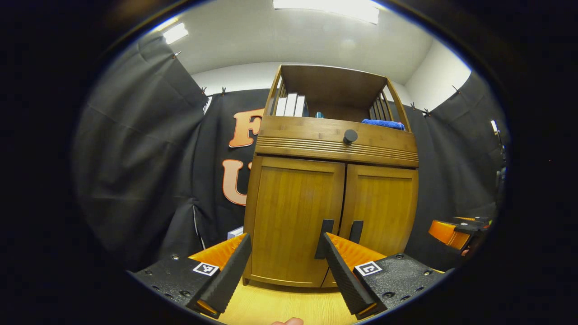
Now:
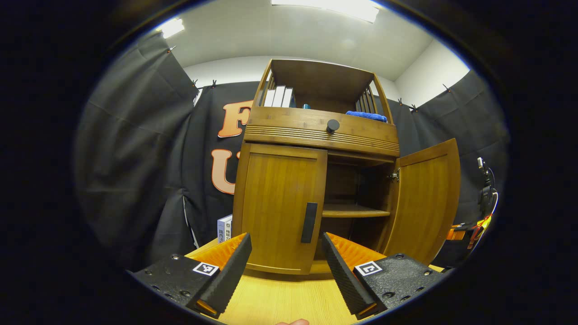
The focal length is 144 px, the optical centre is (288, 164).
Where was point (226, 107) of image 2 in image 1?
[236, 116]
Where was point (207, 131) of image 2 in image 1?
[217, 140]
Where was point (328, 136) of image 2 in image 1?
[345, 148]
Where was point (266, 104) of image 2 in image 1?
[278, 113]
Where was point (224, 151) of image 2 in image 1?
[235, 162]
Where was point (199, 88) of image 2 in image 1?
[209, 96]
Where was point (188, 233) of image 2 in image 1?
[197, 242]
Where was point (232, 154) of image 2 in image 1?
[244, 164]
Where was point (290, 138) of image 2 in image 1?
[305, 150]
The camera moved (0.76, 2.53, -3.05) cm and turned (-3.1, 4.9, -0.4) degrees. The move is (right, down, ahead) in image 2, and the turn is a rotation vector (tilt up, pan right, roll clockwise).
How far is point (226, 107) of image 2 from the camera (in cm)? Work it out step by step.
In image 1: (236, 116)
Lens distortion: too large to triangulate
Estimated depth ~ 95.0 cm
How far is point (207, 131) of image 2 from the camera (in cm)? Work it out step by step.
In image 1: (217, 140)
Lens distortion: too large to triangulate
Estimated depth ~ 94.1 cm
